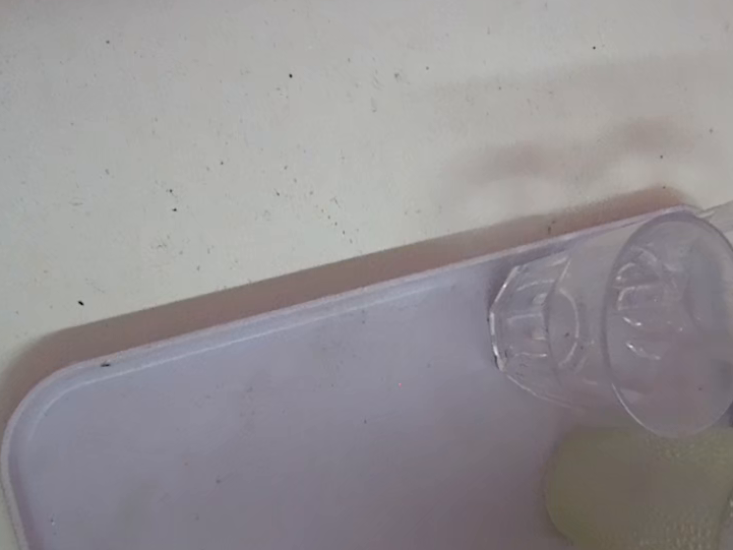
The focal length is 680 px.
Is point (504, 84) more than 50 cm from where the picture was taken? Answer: No
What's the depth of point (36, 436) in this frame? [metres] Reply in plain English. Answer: In camera coordinates, point (36, 436) has a depth of 0.251 m.
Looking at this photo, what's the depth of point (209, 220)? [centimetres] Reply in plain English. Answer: The distance from the camera to point (209, 220) is 28.7 cm.
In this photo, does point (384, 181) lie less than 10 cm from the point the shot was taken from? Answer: No
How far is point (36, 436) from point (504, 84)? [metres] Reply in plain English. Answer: From point (36, 436) to point (504, 84) it is 0.261 m.
